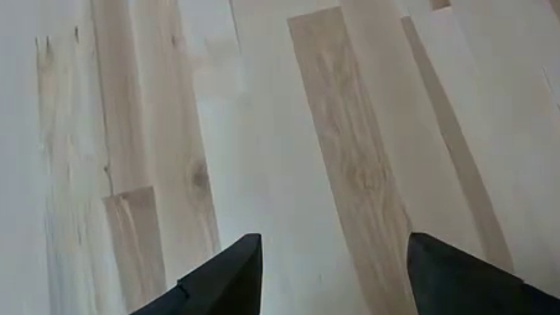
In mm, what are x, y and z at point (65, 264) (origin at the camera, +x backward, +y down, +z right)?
(-301, 81, -161)

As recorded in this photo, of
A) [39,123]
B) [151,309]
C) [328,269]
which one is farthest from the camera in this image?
[39,123]

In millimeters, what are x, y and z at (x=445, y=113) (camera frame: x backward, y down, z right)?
(-303, -33, 126)

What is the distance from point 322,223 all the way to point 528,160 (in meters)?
0.16

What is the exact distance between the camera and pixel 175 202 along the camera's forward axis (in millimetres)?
307

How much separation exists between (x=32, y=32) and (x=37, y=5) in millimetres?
29

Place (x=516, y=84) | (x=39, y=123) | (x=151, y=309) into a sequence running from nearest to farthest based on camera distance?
(x=151, y=309) < (x=516, y=84) < (x=39, y=123)

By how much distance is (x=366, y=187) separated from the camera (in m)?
0.29

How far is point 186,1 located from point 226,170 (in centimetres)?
16.3

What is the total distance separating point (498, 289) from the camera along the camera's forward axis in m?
0.07

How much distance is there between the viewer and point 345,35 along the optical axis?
13.24 inches

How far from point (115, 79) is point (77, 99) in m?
0.04

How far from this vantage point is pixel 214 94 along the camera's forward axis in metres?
0.33

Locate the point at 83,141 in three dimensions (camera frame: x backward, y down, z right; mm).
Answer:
(-334, -12, -159)

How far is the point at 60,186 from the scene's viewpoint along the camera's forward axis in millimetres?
323

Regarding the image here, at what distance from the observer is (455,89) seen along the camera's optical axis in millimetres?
308

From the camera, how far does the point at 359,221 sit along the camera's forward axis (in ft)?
0.93

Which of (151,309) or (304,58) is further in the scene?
(304,58)

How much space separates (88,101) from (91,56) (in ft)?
0.14

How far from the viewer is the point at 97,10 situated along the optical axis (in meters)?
0.38

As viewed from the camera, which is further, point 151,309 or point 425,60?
point 425,60

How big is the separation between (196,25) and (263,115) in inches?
4.19
